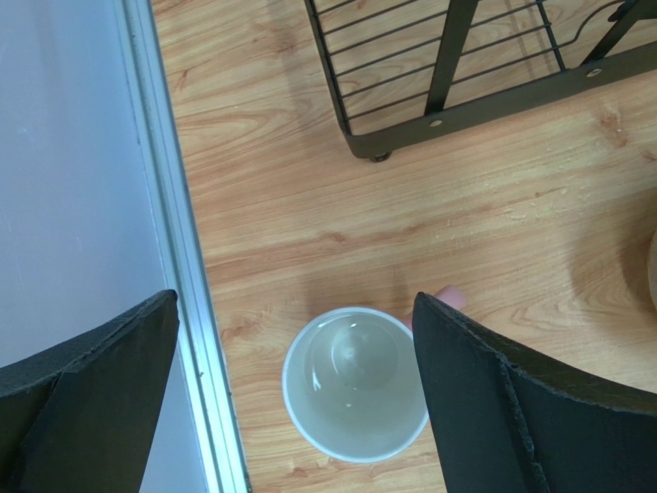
Prompt: From the camera's point of view, is the mug located at [356, 383] or the wall located at [182, 256] farther away?
Response: The wall.

Prompt: Seen from the camera, which is farther off, the point at [359, 190] or the point at [53, 304]?
Response: The point at [359, 190].

Prompt: Which is nearer to the camera, would you say: the point at [220, 198] or the point at [586, 455]?
Response: The point at [586, 455].

